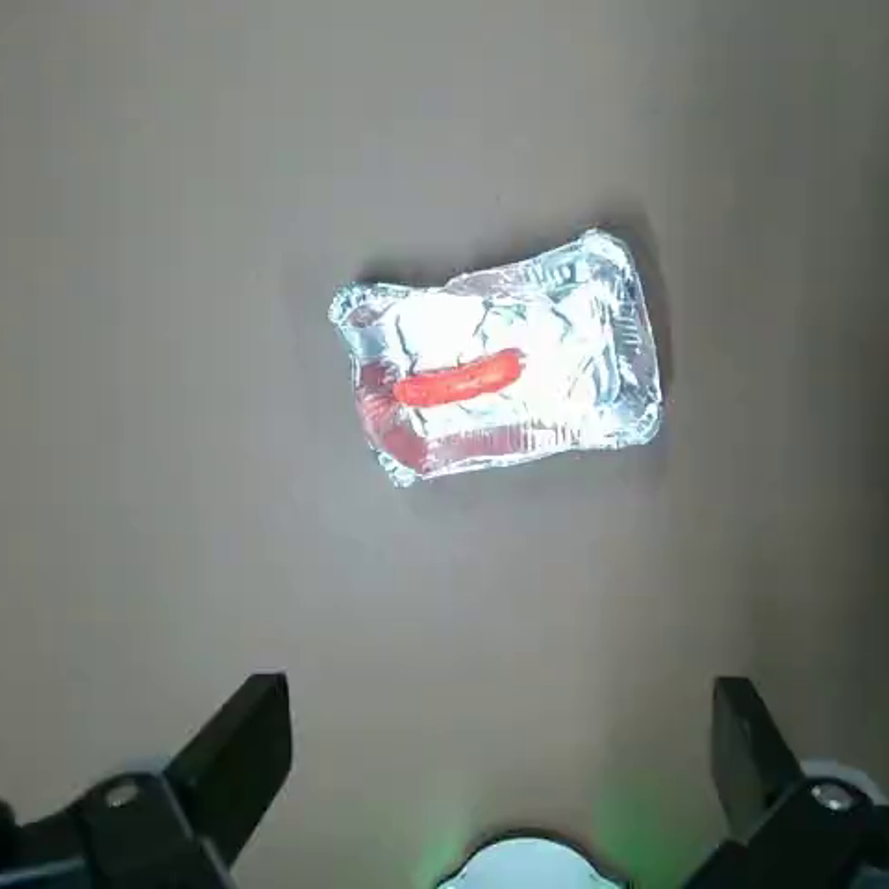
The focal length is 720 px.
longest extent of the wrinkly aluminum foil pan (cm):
22.7
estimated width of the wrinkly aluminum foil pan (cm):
14.7
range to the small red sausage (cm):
56.4
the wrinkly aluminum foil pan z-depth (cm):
55.4
